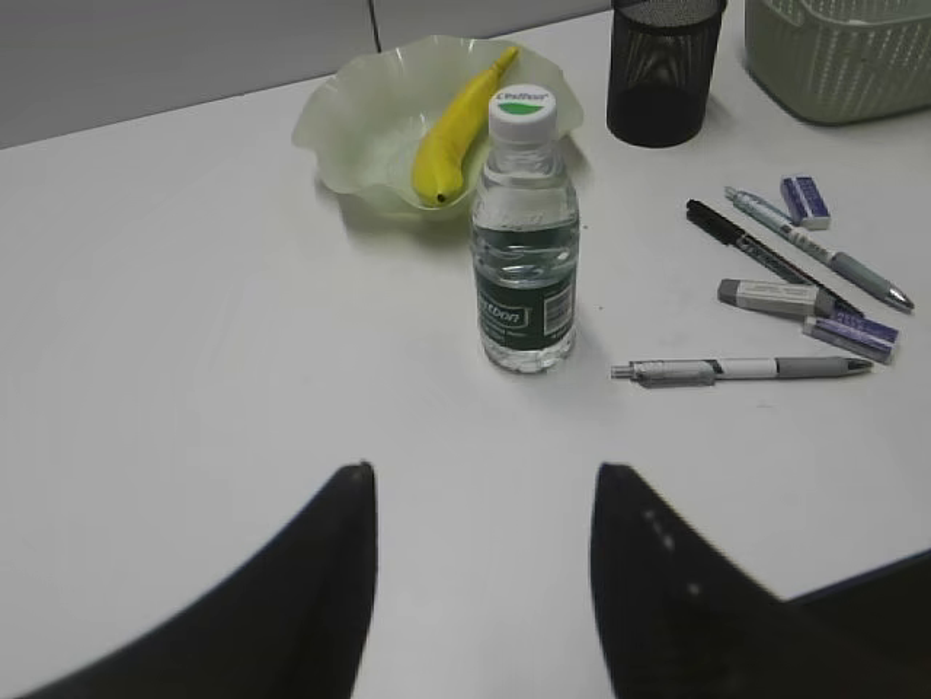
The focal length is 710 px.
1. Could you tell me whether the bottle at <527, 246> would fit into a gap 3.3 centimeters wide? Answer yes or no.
no
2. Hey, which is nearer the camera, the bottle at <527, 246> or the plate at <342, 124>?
the bottle
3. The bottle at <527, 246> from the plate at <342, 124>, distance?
27.8 centimeters
